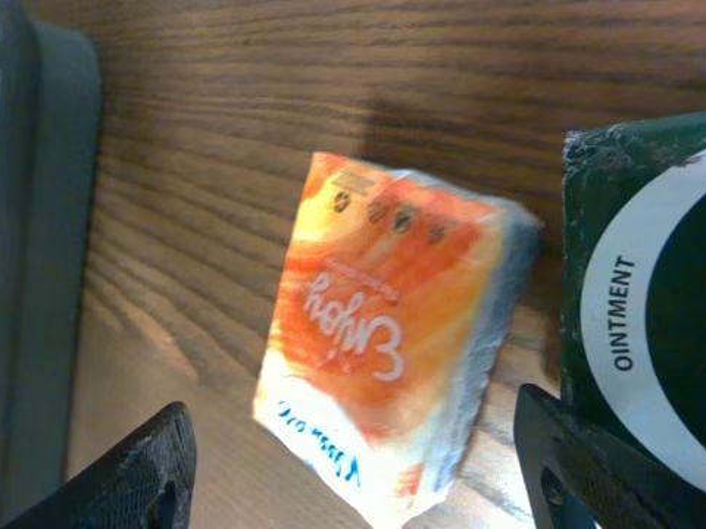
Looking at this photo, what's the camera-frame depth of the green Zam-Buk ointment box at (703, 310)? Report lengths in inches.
Roughly 2.7 in.
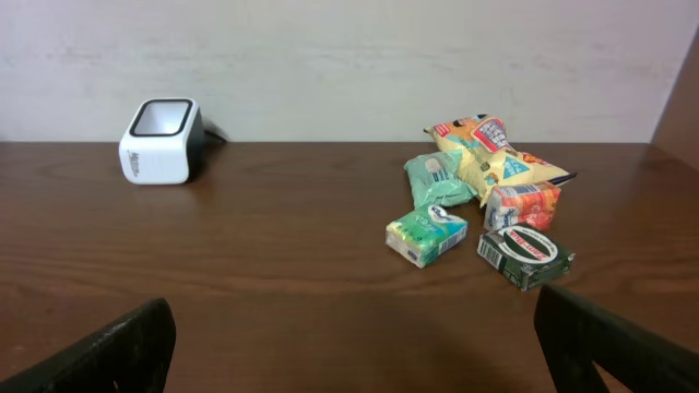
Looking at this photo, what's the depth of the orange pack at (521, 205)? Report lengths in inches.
Roughly 14.6 in.
